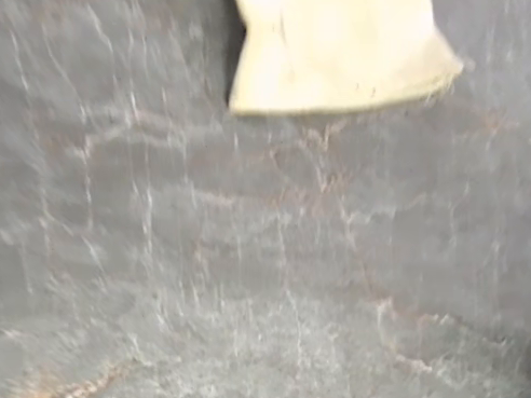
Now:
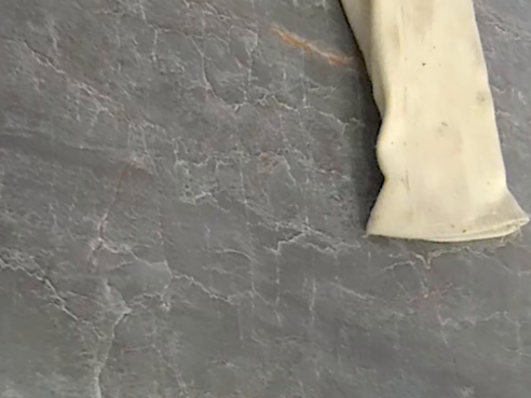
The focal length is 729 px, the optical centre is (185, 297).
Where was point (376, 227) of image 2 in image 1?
[242, 99]
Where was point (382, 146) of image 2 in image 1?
out of view
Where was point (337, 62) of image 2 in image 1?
out of view
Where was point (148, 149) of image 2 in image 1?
out of view
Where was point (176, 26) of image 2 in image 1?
out of view
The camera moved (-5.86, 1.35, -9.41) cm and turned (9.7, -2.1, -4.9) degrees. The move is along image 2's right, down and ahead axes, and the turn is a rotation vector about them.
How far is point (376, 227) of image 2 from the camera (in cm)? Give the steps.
Match in image 1: (242, 99)
Lens distortion: small, but non-square pixels can throw off triangulation
Depth by eye ≈ 34.3 cm
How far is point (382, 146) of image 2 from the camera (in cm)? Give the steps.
Match in image 1: out of view, so can't triangulate
Depth by eye ≈ 33.6 cm
